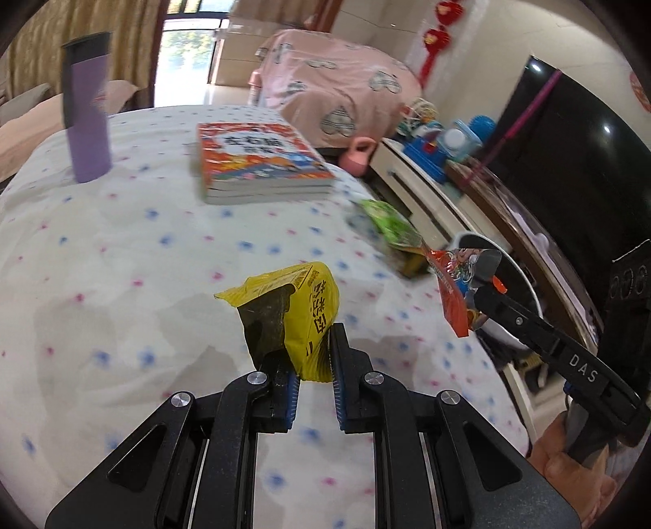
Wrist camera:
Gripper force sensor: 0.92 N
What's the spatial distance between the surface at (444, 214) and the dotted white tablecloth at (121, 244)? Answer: Roughly 1135 mm
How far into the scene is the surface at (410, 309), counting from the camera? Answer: Roughly 237 mm
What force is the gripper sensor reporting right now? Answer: The gripper force sensor reads 0.92 N.
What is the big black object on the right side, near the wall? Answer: A television
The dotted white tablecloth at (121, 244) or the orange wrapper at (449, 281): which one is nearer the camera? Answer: The orange wrapper
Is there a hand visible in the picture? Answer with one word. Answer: Yes
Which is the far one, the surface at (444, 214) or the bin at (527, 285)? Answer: The surface at (444, 214)
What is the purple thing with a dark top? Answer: A bottle or tumbler
